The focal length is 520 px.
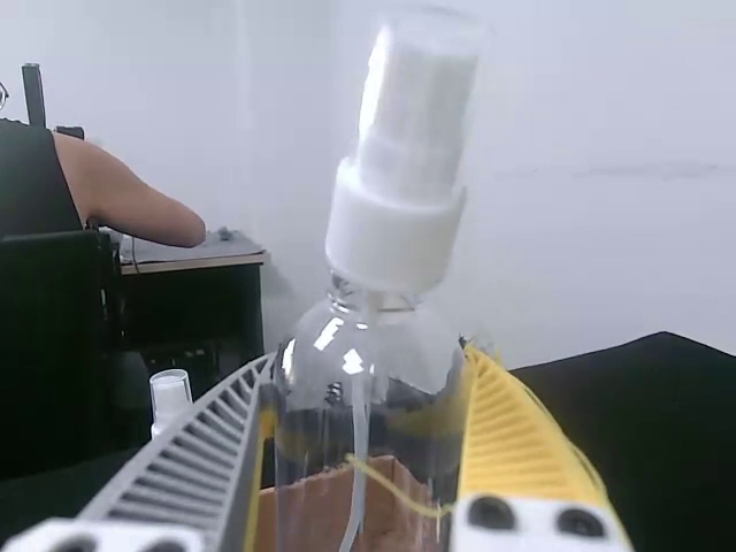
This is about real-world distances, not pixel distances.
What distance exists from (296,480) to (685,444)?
1.652ft

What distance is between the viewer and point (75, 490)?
0.413m

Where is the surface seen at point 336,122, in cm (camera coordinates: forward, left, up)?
(148.9, 5.3, 42.1)

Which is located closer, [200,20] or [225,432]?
[225,432]

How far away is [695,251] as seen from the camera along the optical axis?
0.749m

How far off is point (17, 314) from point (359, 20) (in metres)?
1.134

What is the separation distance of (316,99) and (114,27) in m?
0.805

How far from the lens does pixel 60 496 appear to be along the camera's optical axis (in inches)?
15.92

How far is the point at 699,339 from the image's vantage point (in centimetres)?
75.5

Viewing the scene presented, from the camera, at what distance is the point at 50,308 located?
597 mm

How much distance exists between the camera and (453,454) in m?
0.110

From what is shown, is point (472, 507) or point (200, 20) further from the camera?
point (200, 20)

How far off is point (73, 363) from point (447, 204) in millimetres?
632

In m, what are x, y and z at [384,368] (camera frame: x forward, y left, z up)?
(0.105, -0.006, -0.020)

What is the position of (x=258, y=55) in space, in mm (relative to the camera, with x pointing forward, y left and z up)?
(1781, 329, 729)

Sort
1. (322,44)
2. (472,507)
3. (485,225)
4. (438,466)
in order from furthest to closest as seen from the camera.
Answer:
(322,44) > (485,225) > (438,466) > (472,507)

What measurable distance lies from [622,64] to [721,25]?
139 millimetres

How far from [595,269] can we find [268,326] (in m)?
1.184

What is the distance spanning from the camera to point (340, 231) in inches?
3.90

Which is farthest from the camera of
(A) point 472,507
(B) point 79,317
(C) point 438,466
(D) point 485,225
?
(D) point 485,225

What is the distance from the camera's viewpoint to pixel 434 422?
10.7 centimetres

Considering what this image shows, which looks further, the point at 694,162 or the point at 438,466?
the point at 694,162

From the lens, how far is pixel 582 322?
35.24 inches
